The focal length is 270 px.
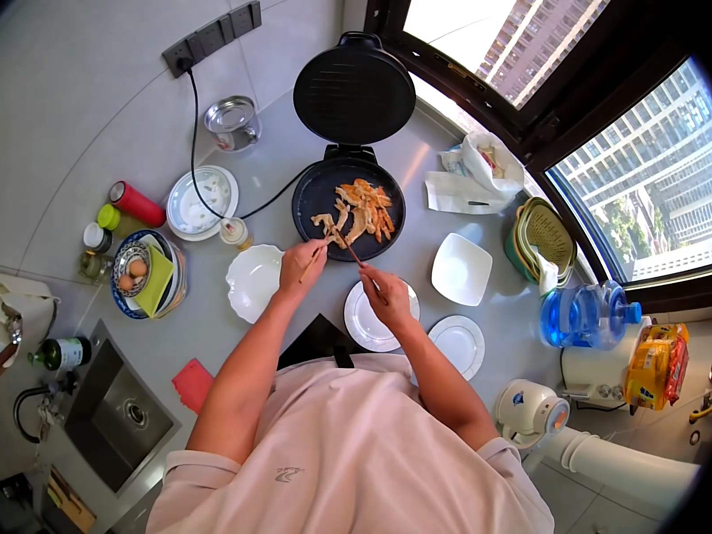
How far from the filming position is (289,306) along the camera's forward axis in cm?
47.2

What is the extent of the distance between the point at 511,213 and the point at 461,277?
33.7 cm

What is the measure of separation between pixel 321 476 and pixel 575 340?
84.5 centimetres

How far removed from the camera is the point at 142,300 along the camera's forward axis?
0.51m

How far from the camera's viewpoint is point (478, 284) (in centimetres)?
66.0

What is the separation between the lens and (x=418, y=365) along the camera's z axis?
0.48 meters

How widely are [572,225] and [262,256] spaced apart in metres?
0.86

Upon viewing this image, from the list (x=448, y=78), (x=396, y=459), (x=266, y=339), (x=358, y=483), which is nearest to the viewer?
(x=358, y=483)

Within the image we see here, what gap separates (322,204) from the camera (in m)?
0.67

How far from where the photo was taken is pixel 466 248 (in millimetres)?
664

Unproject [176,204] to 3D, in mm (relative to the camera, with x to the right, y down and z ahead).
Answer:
(-485, -175, 617)

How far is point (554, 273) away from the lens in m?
0.58

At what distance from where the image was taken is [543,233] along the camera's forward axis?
714 mm

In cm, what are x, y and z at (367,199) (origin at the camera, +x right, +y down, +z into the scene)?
(3.0, -16.9, 67.7)

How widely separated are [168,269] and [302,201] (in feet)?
1.21

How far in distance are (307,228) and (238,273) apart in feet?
0.67

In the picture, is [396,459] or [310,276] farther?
[310,276]

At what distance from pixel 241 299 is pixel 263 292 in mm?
56

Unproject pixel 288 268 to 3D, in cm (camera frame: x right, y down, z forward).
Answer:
(-12.6, 0.4, 50.4)

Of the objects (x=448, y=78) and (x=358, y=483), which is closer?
(x=358, y=483)

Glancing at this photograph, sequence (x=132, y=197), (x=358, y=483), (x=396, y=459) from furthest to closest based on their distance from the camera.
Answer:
(x=132, y=197) > (x=396, y=459) > (x=358, y=483)

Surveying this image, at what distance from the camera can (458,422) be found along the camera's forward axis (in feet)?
1.27
